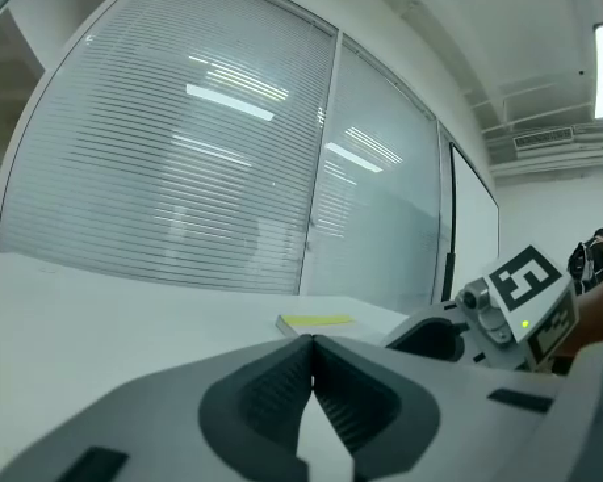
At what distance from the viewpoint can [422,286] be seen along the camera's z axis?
3.647 feet

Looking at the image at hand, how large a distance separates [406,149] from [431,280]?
866 mm

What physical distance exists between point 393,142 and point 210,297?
1.133 metres

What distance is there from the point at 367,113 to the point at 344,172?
15.71 inches

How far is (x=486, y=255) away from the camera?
100.9 centimetres

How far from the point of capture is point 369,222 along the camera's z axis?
879 millimetres

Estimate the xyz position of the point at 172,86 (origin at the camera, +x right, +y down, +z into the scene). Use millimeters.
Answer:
(-425, -502, 483)

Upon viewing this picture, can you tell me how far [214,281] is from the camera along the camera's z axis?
1.932 feet

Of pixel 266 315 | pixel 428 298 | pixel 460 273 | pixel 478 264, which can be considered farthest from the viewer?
pixel 428 298

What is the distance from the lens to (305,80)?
713 millimetres

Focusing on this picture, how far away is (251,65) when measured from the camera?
0.603m

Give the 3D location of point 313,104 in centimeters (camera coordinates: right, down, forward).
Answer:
(4.6, -57.6, 73.3)

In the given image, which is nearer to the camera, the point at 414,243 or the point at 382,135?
the point at 382,135

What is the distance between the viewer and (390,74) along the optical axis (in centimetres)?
97.0

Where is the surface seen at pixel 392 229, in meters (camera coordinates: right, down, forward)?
(0.463, -0.060, 0.956)

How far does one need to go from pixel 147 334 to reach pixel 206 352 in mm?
98

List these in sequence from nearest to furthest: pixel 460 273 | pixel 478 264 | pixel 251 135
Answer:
pixel 251 135
pixel 460 273
pixel 478 264

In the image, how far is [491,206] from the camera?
1093mm

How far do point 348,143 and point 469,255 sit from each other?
2.725ft

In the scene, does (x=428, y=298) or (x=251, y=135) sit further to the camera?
(x=428, y=298)

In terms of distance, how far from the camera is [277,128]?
0.666m

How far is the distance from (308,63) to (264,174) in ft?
1.970

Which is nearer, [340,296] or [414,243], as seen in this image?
[340,296]
